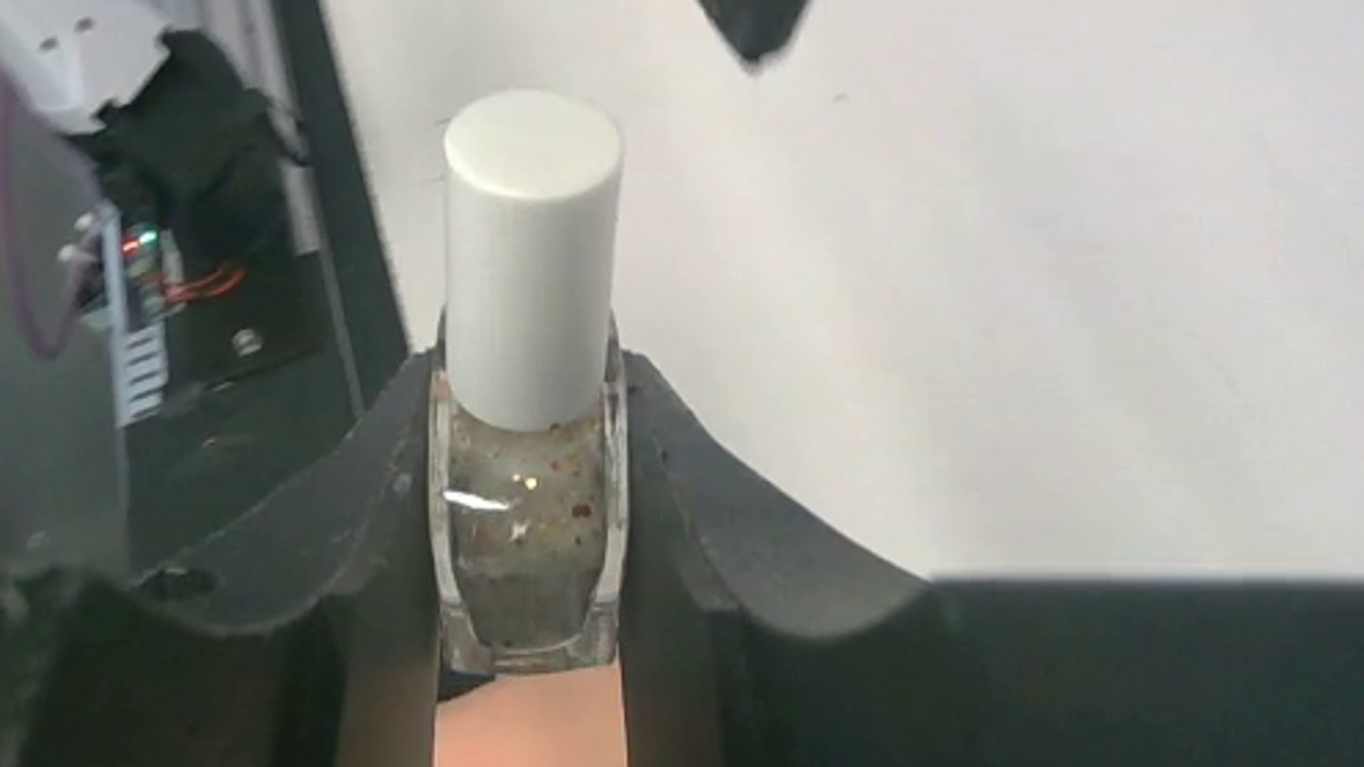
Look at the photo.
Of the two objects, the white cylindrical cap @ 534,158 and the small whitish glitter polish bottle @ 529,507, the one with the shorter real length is the white cylindrical cap.
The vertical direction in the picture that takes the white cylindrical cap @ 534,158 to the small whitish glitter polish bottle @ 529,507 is down.
